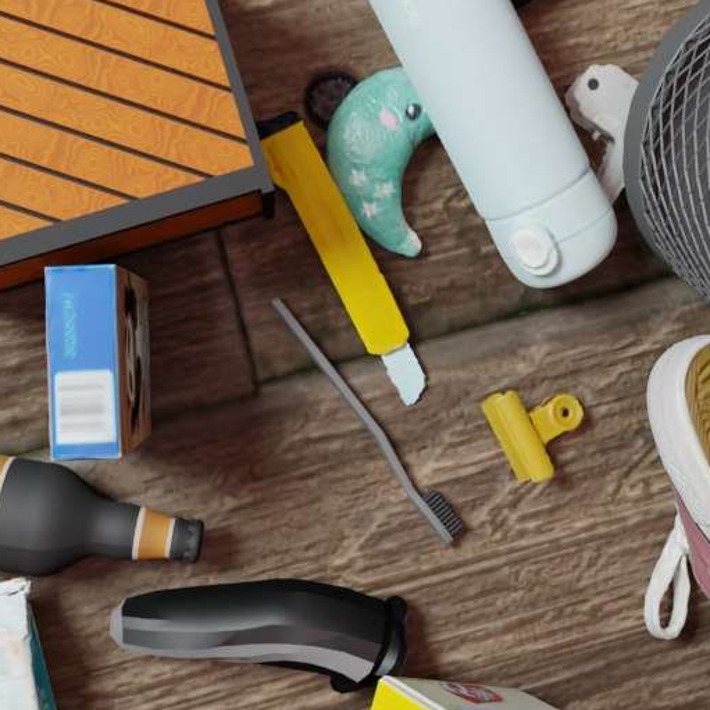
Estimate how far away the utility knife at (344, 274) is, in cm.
69.9
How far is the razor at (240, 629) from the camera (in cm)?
68.0
